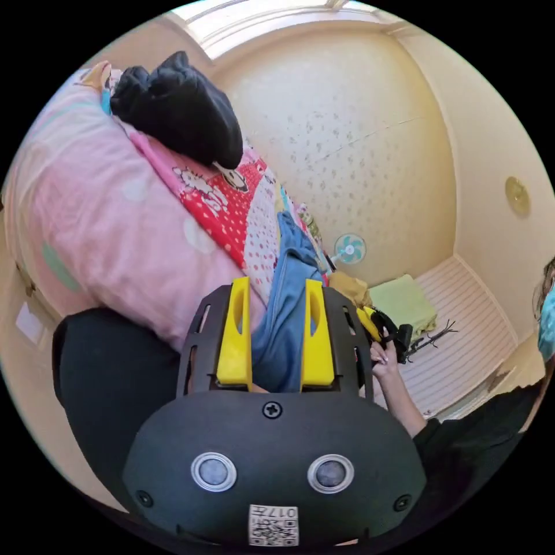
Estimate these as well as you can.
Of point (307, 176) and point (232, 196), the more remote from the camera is point (307, 176).
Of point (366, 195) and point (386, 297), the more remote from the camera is point (386, 297).
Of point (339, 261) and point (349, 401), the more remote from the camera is point (339, 261).
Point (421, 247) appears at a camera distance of 2.16 meters.
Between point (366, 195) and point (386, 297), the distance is 1.68 meters.
